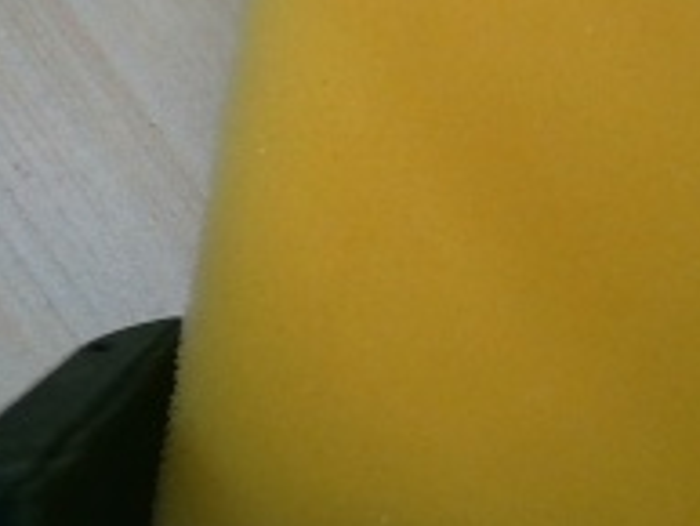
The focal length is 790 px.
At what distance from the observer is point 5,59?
4.96 inches

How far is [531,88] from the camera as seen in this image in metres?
0.07

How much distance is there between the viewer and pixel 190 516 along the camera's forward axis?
0.253 feet

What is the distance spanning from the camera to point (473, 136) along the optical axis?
0.244 ft

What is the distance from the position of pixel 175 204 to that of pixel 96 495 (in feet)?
0.18

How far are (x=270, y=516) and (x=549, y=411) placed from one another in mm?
28

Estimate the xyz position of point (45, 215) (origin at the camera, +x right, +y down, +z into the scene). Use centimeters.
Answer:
(-4.4, -0.7, 12.2)

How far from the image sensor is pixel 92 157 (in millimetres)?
122

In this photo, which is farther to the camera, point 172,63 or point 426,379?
point 172,63

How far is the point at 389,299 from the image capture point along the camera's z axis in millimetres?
74

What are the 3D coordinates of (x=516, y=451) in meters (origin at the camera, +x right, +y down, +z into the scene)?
(0.015, 0.017, 0.070)

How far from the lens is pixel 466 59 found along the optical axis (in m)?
0.07

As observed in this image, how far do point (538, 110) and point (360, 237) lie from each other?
21 mm

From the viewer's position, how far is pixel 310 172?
3.03 inches

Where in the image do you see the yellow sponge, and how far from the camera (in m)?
[556,237], 0.072 m

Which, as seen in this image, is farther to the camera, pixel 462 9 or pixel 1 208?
pixel 1 208

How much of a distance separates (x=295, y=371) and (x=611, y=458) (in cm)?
3.0

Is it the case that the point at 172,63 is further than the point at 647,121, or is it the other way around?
the point at 172,63
